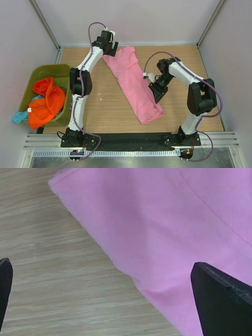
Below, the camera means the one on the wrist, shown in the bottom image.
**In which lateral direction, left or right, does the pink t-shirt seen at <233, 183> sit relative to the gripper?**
To bring the tool in line with the pink t-shirt seen at <233, 183>, nudge it right.

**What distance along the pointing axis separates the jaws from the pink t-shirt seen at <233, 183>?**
The approach-axis offset between the TCP and the pink t-shirt seen at <233, 183> is 0.090 meters.

